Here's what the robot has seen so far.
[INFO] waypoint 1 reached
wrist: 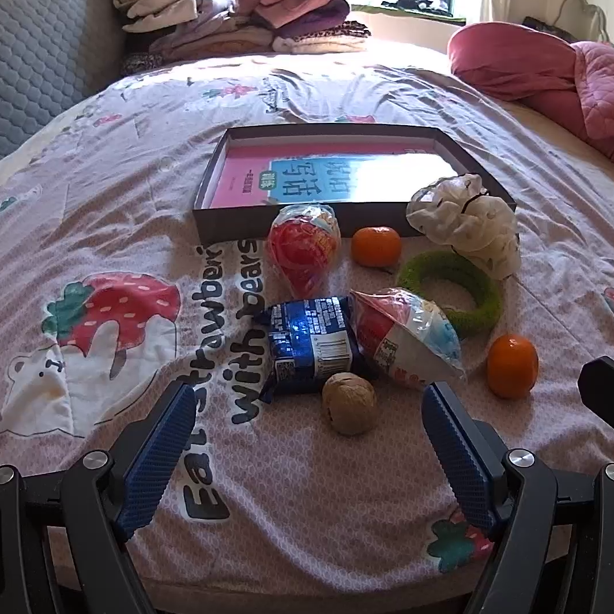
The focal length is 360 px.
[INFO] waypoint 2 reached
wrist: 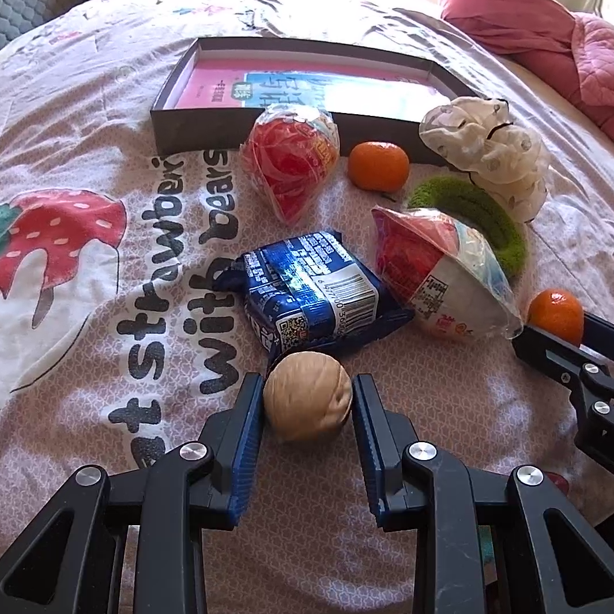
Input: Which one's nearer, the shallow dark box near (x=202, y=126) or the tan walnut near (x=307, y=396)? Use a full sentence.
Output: The shallow dark box near (x=202, y=126) and the tan walnut near (x=307, y=396) differ in depth, and the closer of them is the tan walnut.
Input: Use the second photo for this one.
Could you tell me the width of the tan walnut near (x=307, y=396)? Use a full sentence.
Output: To grasp the tan walnut near (x=307, y=396), the gripper must open about 0.028 m.
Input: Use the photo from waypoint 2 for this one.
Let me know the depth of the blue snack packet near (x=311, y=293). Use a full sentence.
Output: Measured from the camera, the blue snack packet near (x=311, y=293) is 0.140 m away.
